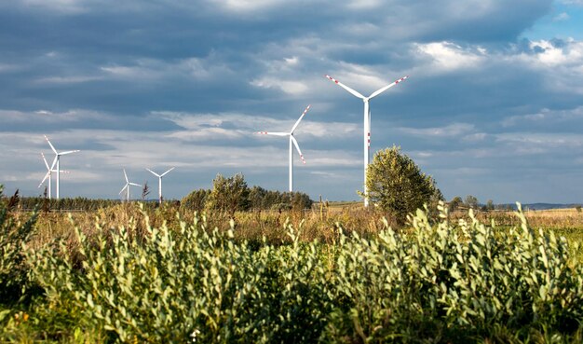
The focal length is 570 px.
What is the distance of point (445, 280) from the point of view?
632 centimetres

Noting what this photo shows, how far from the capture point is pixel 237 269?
17.9ft

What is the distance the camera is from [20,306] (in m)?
7.11

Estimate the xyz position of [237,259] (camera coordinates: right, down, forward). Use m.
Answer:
(-0.54, 0.89, 5.78)

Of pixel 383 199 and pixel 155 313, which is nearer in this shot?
pixel 155 313

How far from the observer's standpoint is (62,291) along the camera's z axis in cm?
665

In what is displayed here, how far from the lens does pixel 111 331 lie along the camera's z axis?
19.6 feet

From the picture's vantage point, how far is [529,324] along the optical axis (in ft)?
17.9

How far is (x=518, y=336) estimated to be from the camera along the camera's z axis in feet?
17.5

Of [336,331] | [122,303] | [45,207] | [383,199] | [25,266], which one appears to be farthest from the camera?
[383,199]

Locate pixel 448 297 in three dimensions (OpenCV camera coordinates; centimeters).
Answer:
(157, 126, 570)

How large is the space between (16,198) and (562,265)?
453 inches

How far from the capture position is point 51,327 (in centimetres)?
641

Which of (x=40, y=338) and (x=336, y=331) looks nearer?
(x=336, y=331)

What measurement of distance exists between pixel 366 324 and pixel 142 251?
242 cm

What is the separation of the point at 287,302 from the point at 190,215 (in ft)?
42.2

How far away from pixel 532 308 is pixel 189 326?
337 centimetres

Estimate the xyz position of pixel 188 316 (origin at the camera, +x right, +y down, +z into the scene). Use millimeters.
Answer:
(-888, 1246, 4922)

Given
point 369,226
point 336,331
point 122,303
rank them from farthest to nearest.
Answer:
1. point 369,226
2. point 122,303
3. point 336,331

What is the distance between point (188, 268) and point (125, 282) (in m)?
0.63

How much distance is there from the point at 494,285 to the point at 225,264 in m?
2.64

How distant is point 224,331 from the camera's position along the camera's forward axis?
191 inches

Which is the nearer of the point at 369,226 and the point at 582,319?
the point at 582,319
